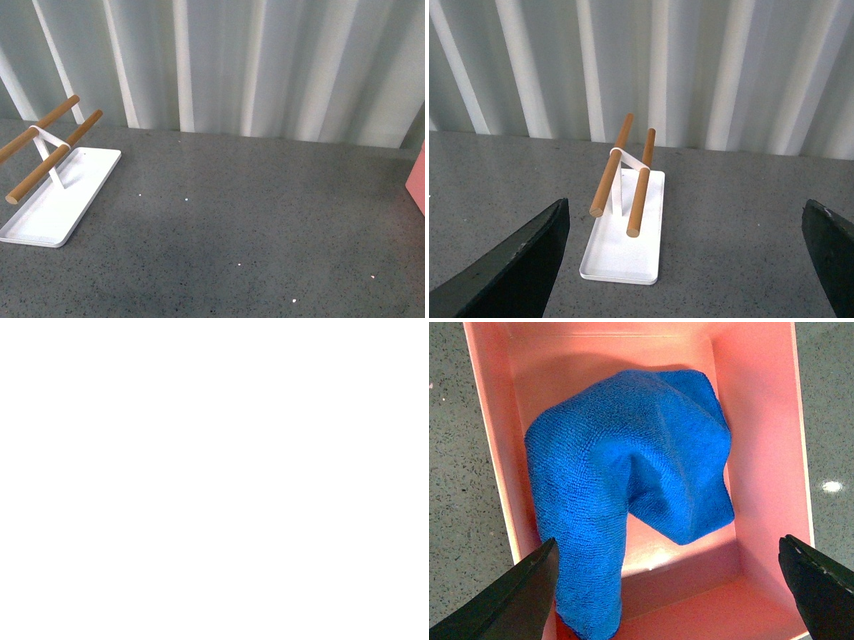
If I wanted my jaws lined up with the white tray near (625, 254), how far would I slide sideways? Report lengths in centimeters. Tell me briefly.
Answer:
Approximately 5.5 cm to the left.
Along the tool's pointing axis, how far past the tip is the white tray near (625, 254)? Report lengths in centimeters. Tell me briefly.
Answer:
20.8 cm forward.
